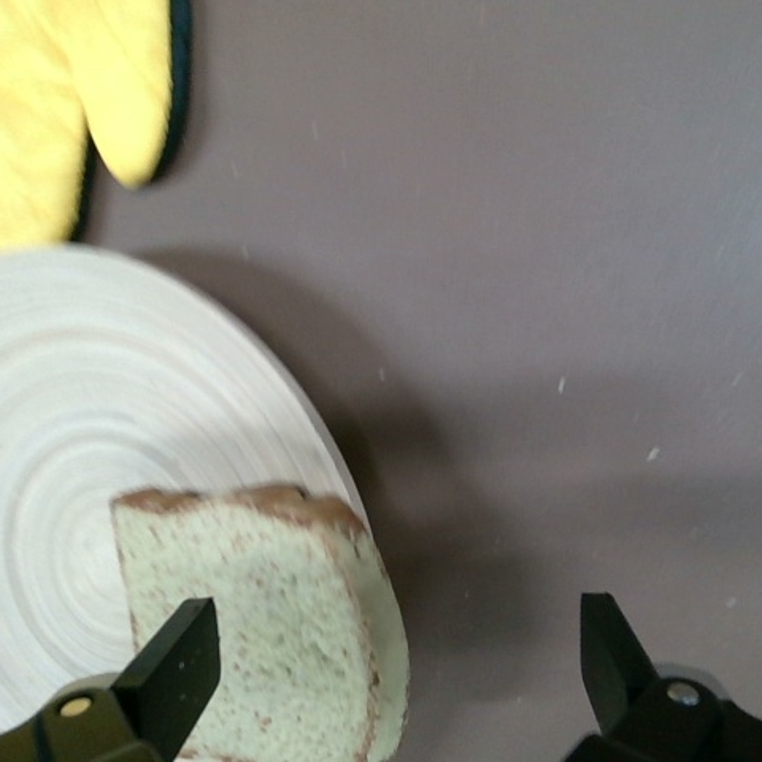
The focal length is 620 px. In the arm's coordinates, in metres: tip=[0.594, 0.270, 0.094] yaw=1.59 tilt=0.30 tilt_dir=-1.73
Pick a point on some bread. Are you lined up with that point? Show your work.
Bread: at (315, 650)
Spot straight below the gripper: (477, 515)
Gap right in the image ~ -0.045 m
Gap up in the image ~ -0.035 m
Image right, in the arm's axes = (cos(yaw), sin(yaw)) = (cos(1.59), sin(1.59)) = (-0.019, 1.000)
Image up, in the arm's axes = (-sin(yaw), cos(yaw)) = (-1.000, -0.019)
Move = gap right * image right + gap up * image up = -0.045 * (-0.019, 1.000) + (-0.035) * (-1.000, -0.019) = (0.036, -0.044) m
Goal = tip + move = (0.594, 0.270) + (0.036, -0.044) = (0.630, 0.226) m
Length of the move = sqrt(0.036**2 + (-0.044)**2) = 0.057 m
Lined up (within 0.02 m)? 0.057 >= 0.02, so no
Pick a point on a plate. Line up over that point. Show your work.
Plate: at (89, 380)
Spot straight below the gripper: (477, 515)
Gap right in the image ~ -0.183 m
Gap up in the image ~ 0.056 m
Image right, in the arm's axes = (cos(yaw), sin(yaw)) = (cos(1.59), sin(1.59)) = (-0.019, 1.000)
Image up, in the arm's axes = (-sin(yaw), cos(yaw)) = (-1.000, -0.019)
Move = gap right * image right + gap up * image up = -0.183 * (-0.019, 1.000) + 0.056 * (-1.000, -0.019) = (-0.053, -0.184) m
Goal = tip + move = (0.594, 0.270) + (-0.053, -0.184) = (0.541, 0.086) m
Length of the move = sqrt((-0.053)**2 + (-0.184)**2) = 0.191 m
Lined up to begin with (within 0.02 m)? 0.191 >= 0.02, so no
